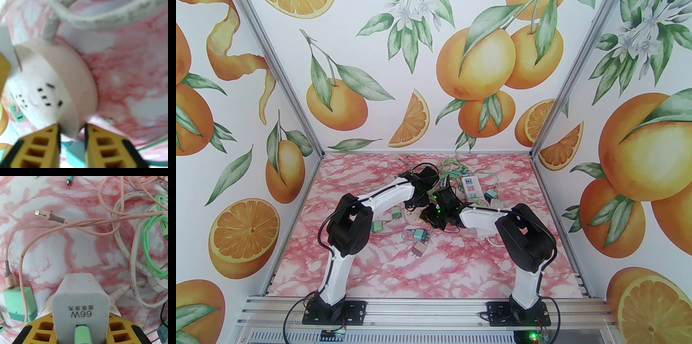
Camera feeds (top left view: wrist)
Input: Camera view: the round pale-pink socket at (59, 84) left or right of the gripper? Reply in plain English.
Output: To center on the round pale-pink socket at (59, 84), the arm must translate left.
